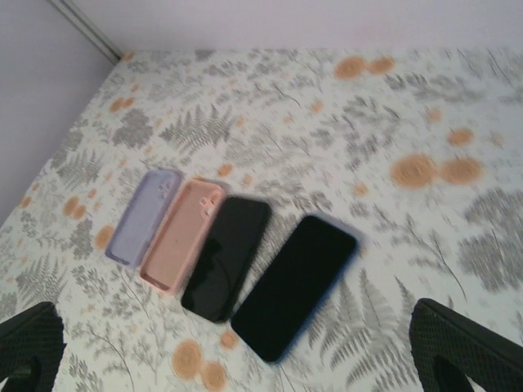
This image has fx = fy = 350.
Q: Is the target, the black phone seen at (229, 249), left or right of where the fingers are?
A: Should be left.
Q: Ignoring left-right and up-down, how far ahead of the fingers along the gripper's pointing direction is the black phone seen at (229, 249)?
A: I'd say 10.7 inches.
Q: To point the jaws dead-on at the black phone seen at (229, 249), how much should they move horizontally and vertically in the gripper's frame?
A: You'd move 0.5 inches left and 6.2 inches down.
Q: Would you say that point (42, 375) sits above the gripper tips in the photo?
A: No.
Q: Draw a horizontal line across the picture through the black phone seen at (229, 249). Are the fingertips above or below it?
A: The fingertips appear below the black phone seen at (229, 249) in the picture.
